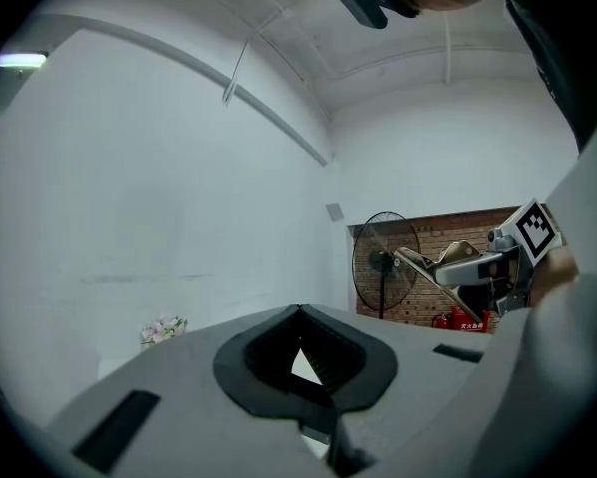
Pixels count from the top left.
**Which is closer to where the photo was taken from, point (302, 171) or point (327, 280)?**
Point (302, 171)

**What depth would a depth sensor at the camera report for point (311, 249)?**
About 132 centimetres

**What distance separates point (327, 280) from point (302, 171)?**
About 112 centimetres

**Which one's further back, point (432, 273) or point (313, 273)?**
Point (313, 273)

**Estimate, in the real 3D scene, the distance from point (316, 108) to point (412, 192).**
About 155 centimetres

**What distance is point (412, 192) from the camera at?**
About 128 centimetres

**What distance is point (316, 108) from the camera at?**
About 155 centimetres

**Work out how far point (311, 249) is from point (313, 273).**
About 22 centimetres

